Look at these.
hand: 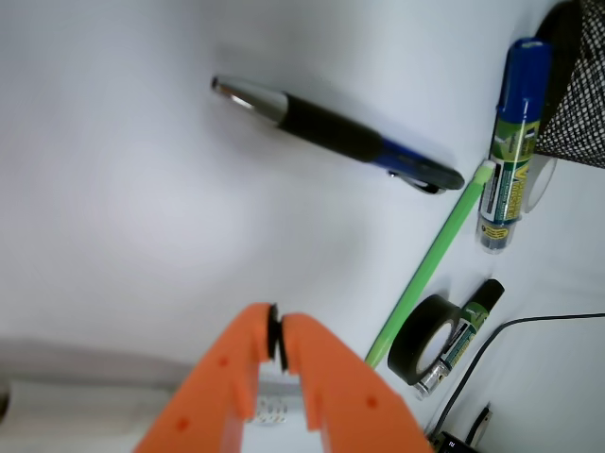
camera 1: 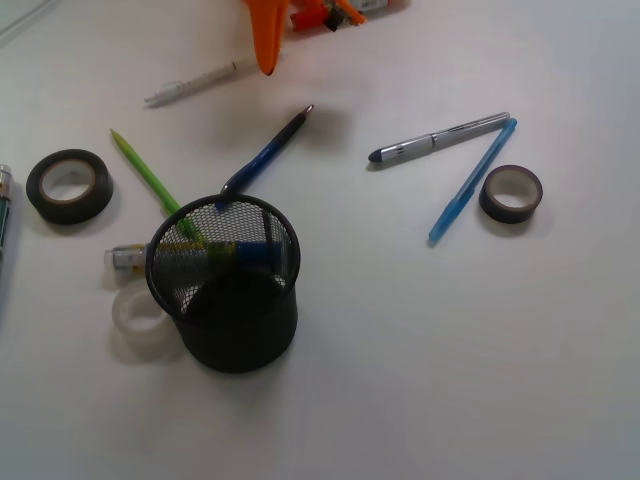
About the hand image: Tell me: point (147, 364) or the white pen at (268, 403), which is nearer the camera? point (147, 364)
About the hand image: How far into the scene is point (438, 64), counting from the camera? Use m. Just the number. 0.120
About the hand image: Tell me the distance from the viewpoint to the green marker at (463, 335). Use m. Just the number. 0.269
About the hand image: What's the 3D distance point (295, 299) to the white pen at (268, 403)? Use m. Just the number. 0.046
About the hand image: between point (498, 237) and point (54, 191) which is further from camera point (498, 237)
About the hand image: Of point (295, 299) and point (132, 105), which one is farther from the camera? point (295, 299)
